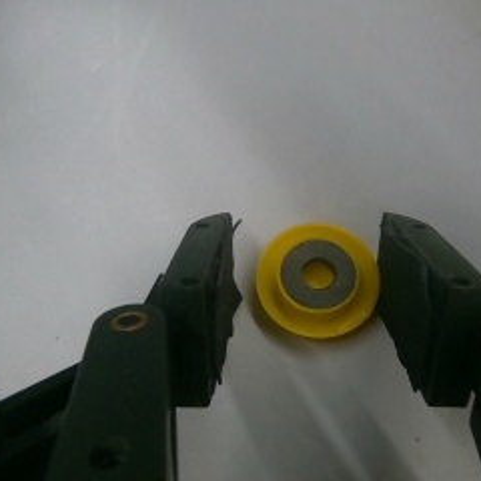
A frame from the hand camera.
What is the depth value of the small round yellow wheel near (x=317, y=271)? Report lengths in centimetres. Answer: 9 centimetres.
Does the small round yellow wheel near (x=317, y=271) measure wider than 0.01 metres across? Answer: Yes.
